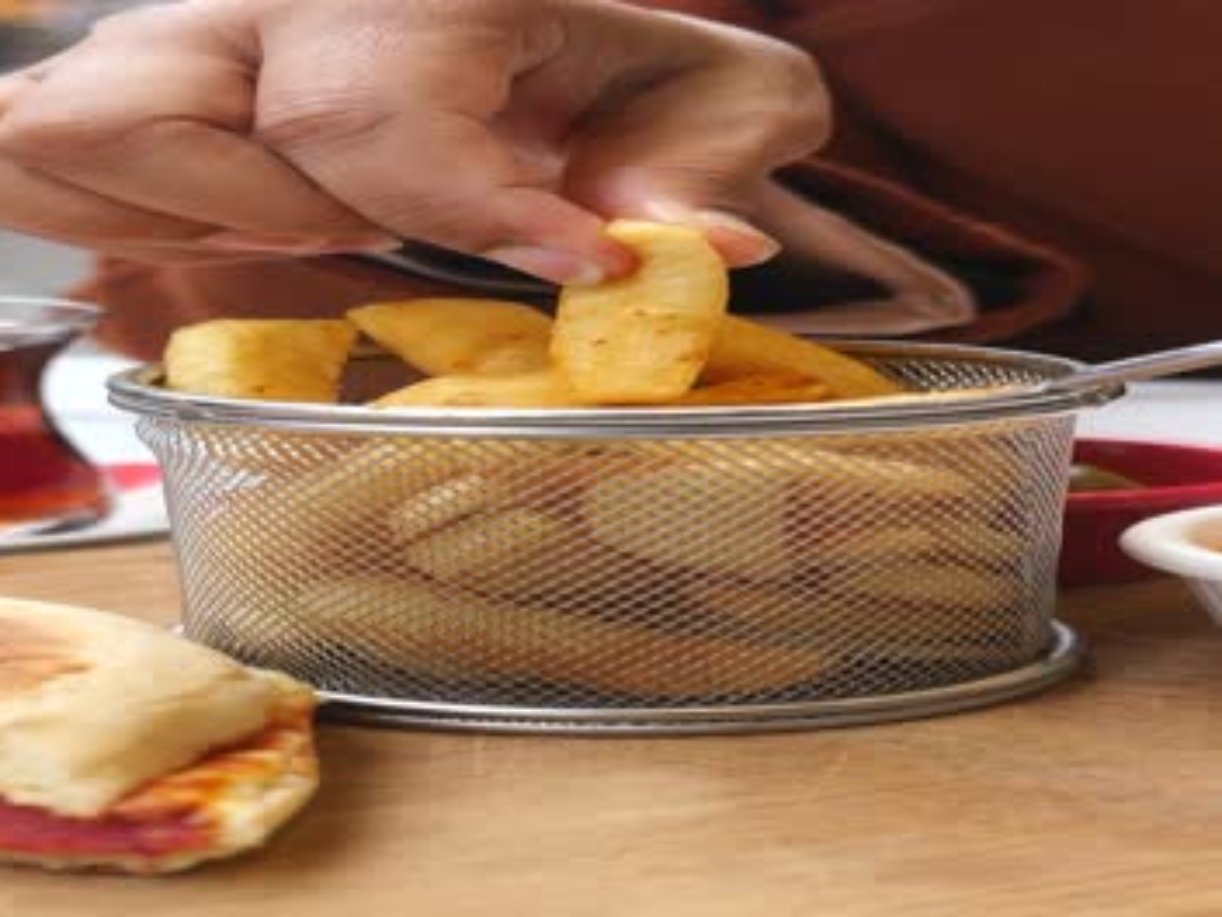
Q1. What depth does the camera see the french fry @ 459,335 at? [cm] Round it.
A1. The french fry @ 459,335 sits about 57 centimetres away.

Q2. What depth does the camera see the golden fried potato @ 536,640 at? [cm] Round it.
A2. The golden fried potato @ 536,640 sits about 53 centimetres away.

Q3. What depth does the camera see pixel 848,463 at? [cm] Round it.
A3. Pixel 848,463 sits about 53 centimetres away.

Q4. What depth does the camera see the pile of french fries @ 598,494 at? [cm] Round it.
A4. The pile of french fries @ 598,494 sits about 53 centimetres away.

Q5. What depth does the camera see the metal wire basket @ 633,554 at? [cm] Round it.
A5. The metal wire basket @ 633,554 sits about 53 centimetres away.

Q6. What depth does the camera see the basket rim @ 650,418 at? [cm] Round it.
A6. The basket rim @ 650,418 sits about 52 centimetres away.

